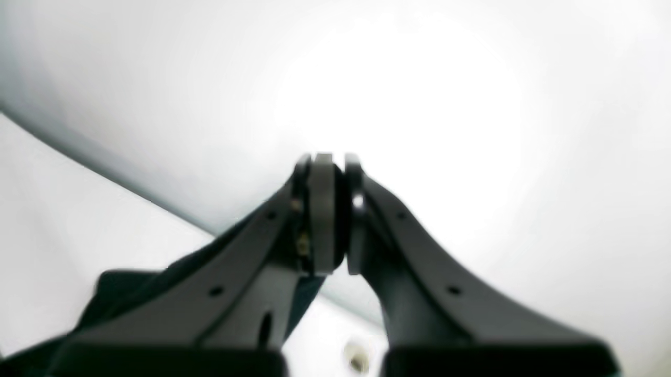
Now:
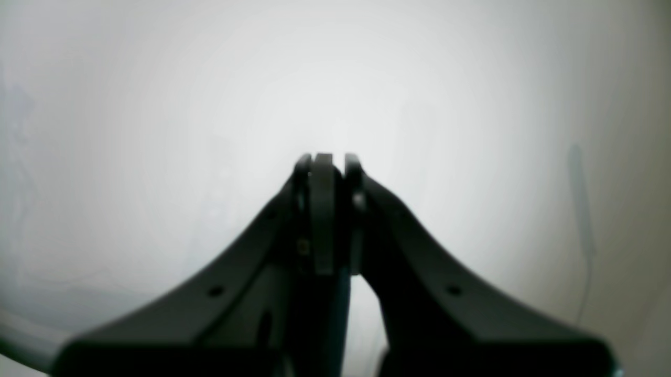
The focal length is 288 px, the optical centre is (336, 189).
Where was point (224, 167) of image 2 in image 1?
[403, 58]
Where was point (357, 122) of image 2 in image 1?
[580, 43]
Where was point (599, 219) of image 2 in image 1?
out of view
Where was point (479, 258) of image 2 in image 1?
[637, 259]
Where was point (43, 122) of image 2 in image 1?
out of view
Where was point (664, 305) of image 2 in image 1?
out of view
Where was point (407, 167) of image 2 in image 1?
[611, 120]
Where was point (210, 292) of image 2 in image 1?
on the gripper
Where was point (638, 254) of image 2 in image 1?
out of view
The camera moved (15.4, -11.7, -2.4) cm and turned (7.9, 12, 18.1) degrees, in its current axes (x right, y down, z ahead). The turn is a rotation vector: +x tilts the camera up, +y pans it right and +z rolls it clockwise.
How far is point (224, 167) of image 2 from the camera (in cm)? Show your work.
Same point in image 1: (403, 58)
Lens distortion: small
With the camera's turn undone = (403, 58) rotated by (-7.9, -12, -18.1) degrees = (306, 100)
Parallax in x = 306 - 224 = 82 px
Pixels from centre = 306 - 336 = -30 px
Depth = (focal length * move right - pixels from centre * move ahead) / parallax = (288 * 15.4 - (-30) * (-2.4)) / 82 = (4435.2 - 72) / 82 = 4363.2 / 82 = 53.2 cm
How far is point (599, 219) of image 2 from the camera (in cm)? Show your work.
Same point in image 1: out of view, so can't triangulate
Depth ~ 69.9 cm
